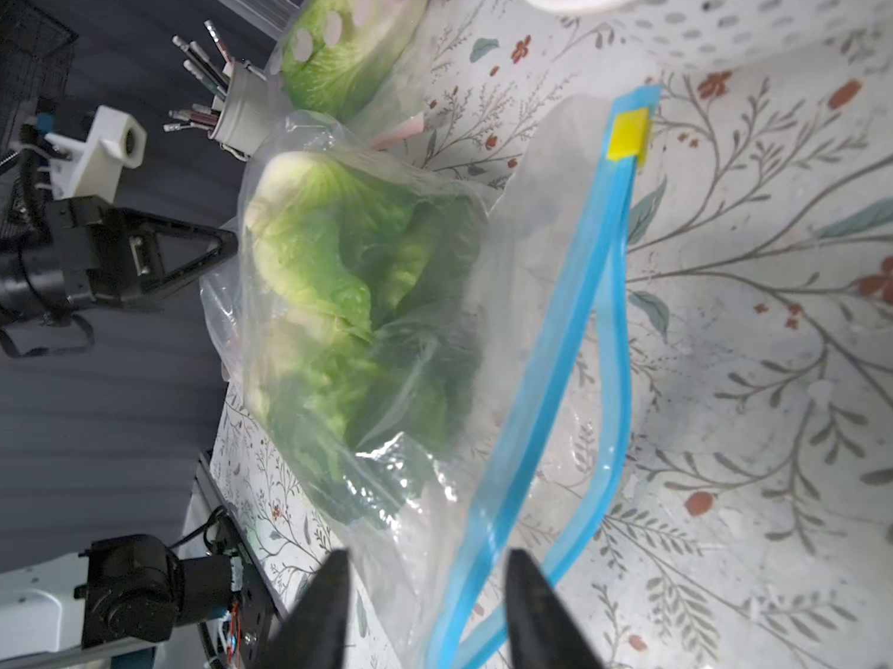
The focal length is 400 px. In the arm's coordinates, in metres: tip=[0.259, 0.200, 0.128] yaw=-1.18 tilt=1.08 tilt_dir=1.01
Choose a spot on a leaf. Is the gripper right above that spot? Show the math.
Leaf: at (890, 210)
Spot straight below the gripper: (636, 540)
Gap right in the picture ~ 0.099 m
Gap up in the picture ~ 0.101 m
Picture right, in the arm's axes = (cos(yaw), sin(yaw)) = (cos(-1.18), sin(-1.18)) = (0.381, -0.925)
Picture up, in the arm's axes = (-sin(yaw), cos(yaw)) = (0.925, 0.381)
Move = gap right * picture right + gap up * picture up = 0.099 * (0.381, -0.925) + 0.101 * (0.925, 0.381) = (0.131, -0.053) m
Goal = tip + move = (0.259, 0.200) + (0.131, -0.053) = (0.390, 0.147) m
Distance to move = sqrt(0.131**2 + (-0.053)**2) = 0.141 m
Lined up (within 0.02 m)? 0.141 >= 0.02, so no
